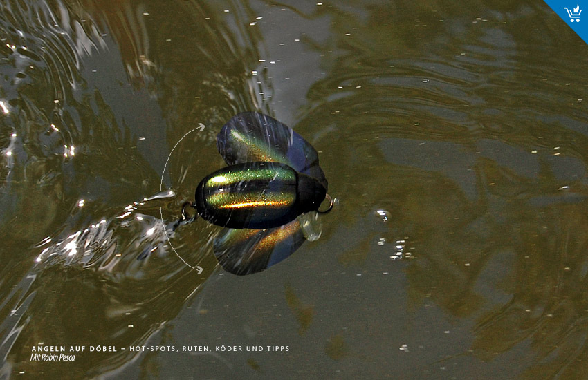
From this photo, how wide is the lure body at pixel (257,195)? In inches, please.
0.7in.

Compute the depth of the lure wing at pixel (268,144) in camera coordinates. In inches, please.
6.8in.

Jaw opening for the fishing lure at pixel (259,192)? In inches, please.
1.8in.

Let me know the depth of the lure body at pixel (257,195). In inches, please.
6.3in.

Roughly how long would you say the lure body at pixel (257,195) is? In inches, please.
1.4in.

